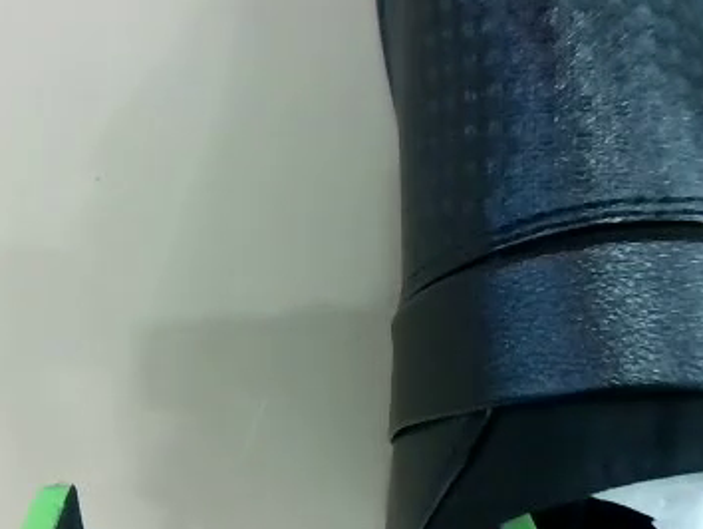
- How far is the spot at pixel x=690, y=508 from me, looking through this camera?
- Maybe 3.9 in.
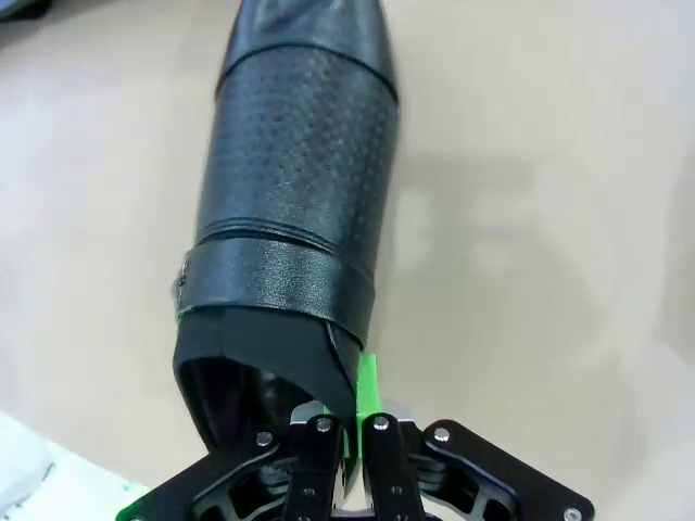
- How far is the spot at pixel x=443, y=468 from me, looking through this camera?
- Maybe 3.6 in.
